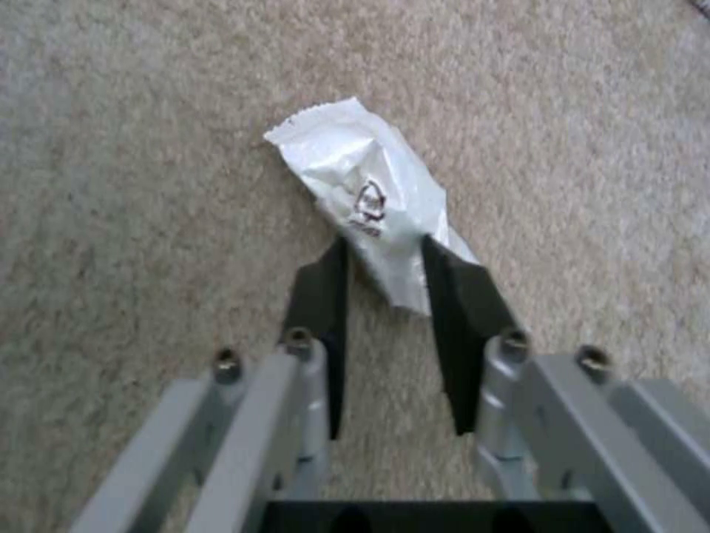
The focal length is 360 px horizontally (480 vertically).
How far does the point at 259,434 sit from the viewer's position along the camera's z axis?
0.060m

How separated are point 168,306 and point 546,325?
0.155 metres

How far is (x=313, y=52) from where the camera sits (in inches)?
6.40

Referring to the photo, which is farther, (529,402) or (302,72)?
(302,72)

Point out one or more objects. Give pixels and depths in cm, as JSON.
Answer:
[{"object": "crumpled silvery-white wrapper", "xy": [363, 178], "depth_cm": 12.2}]

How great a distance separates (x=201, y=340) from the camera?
0.131 meters

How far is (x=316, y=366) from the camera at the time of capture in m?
0.080

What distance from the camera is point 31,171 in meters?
0.133

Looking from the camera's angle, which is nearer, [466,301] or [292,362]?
[292,362]

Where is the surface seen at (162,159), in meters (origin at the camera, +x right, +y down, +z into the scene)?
(-0.079, -0.032, 0.144)

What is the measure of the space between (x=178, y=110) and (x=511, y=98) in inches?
6.03

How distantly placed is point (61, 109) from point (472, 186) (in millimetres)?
174

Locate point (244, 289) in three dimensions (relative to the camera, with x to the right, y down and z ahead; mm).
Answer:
(-44, 7, 139)

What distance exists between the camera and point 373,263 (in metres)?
0.132

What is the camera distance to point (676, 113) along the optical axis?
0.191 metres

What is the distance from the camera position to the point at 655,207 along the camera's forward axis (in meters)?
0.171

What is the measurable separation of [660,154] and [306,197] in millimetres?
181

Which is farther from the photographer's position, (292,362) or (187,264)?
(187,264)
